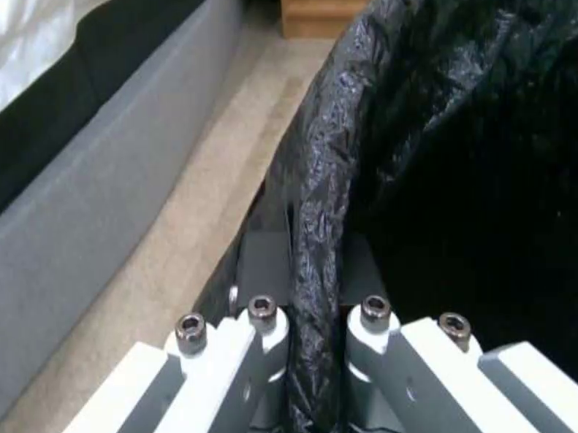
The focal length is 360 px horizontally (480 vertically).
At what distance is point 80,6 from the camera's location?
1.528 feet

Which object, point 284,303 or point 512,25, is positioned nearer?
point 284,303

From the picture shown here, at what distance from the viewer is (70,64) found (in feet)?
1.600

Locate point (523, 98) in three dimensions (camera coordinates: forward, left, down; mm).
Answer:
(170, -106, -40)

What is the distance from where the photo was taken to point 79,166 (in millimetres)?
513

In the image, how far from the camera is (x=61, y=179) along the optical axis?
48.6 cm

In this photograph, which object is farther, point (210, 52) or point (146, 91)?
point (210, 52)

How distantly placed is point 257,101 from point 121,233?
454mm

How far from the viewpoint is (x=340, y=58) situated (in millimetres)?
120

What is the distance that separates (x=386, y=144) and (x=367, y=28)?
47mm

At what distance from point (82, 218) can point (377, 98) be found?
1.737 ft

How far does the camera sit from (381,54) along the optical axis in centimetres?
12.3

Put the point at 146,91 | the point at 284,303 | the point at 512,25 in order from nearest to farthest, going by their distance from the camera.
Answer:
1. the point at 284,303
2. the point at 512,25
3. the point at 146,91

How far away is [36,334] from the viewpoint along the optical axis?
0.486m

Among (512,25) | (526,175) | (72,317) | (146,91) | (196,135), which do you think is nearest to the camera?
(512,25)

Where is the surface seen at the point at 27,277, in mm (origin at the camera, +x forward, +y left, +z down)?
(462, 353, 62)

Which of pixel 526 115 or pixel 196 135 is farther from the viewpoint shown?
pixel 196 135

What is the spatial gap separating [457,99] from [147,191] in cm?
60.3

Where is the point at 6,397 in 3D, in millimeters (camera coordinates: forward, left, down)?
(464, 386, 186)

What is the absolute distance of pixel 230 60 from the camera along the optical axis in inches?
42.03

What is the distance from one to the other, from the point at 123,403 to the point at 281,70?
1008 millimetres

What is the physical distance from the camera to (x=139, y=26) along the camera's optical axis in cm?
62.3

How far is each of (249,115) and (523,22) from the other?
77.6 centimetres
